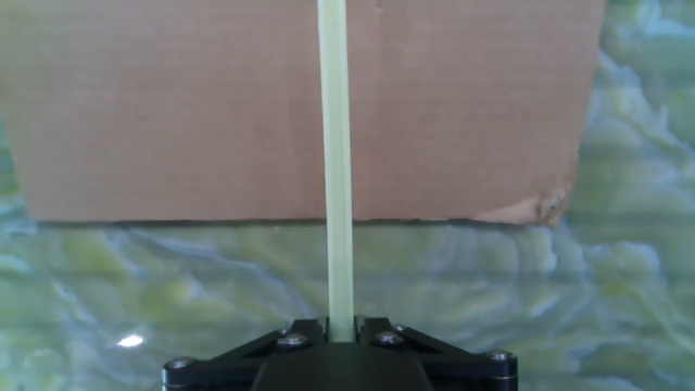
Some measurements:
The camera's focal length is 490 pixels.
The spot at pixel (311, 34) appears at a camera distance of 224 mm.
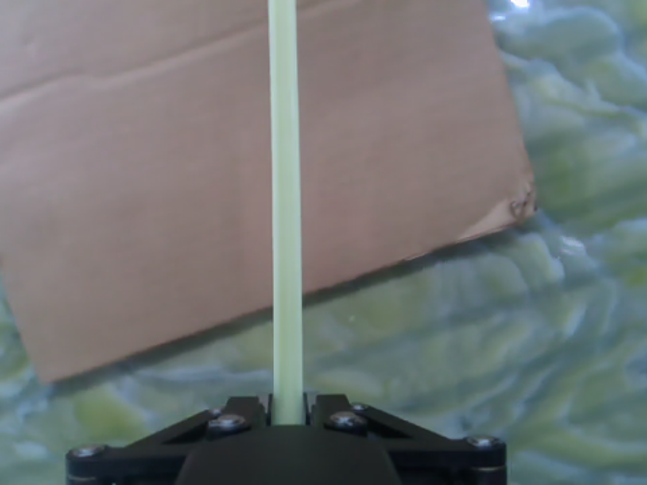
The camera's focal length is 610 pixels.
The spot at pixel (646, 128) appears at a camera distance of 331 mm.
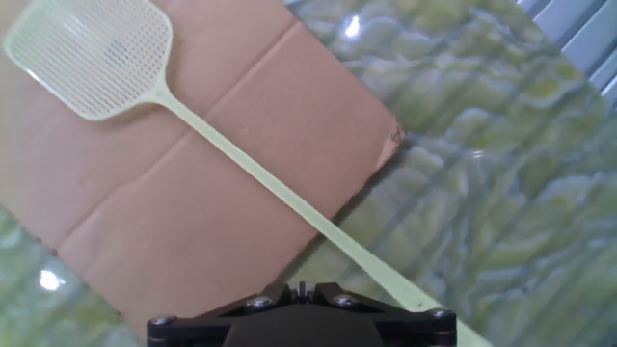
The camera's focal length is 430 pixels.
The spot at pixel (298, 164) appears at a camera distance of 374 mm.
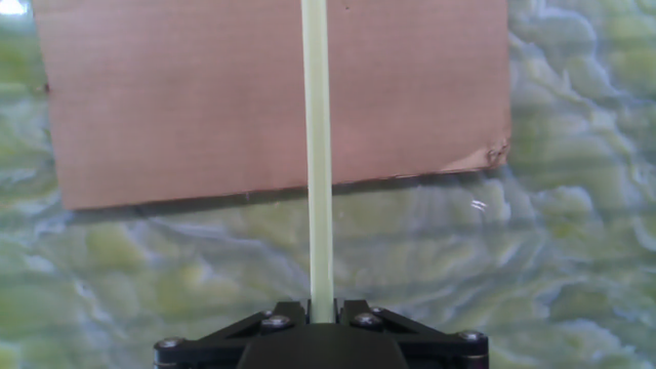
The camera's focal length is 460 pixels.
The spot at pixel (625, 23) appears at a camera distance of 306 mm.
